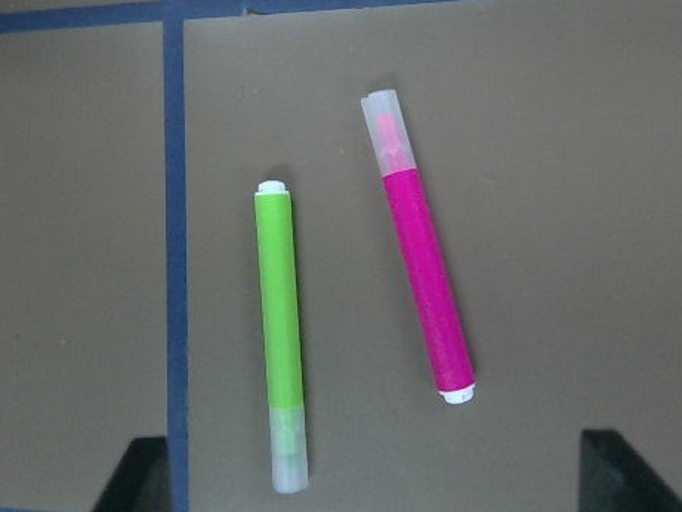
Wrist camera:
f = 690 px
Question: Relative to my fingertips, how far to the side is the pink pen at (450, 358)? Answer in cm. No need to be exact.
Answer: About 4 cm right, I think.

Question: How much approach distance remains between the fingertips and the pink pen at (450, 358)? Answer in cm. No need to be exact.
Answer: 12 cm along the approach axis.

